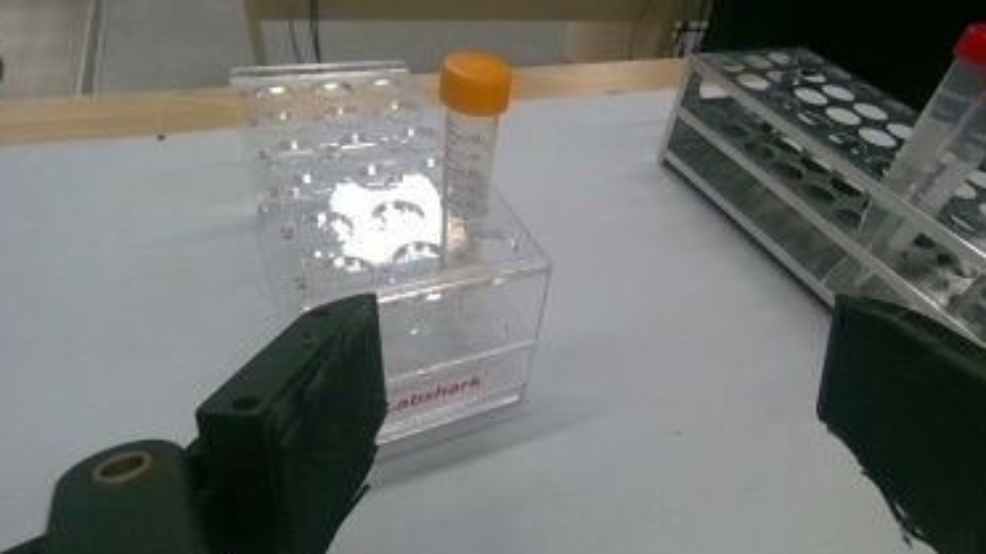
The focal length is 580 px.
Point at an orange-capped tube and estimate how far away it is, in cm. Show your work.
Pixel: (475, 86)
Edges: (475, 51), (475, 253)
Span in pixels = 253 - 51 = 202 px
True span ≈ 6.1 cm
Distance = focal length · true span / span in pixels = 580 · 6.1 / 202 = 17.5 cm
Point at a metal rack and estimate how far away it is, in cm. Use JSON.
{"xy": [788, 131], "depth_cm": 29.7}
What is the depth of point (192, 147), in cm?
32.7
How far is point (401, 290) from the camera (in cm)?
16.8
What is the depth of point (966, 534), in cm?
7.1
